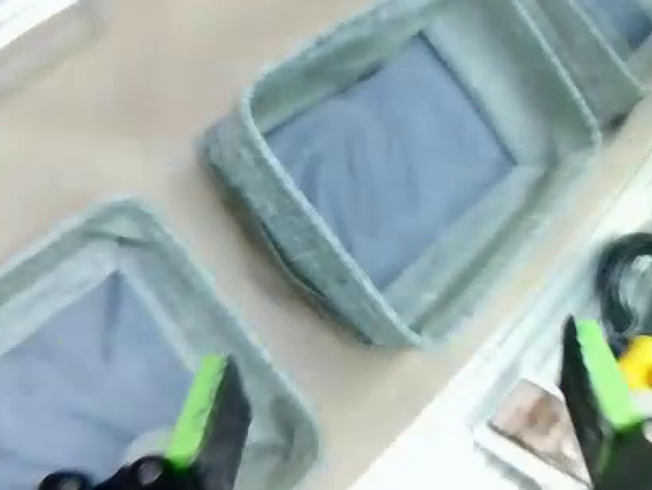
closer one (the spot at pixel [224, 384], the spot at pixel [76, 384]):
The spot at pixel [224, 384].
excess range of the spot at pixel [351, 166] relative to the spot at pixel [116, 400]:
9.1 cm.
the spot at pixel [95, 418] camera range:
38.9 cm.
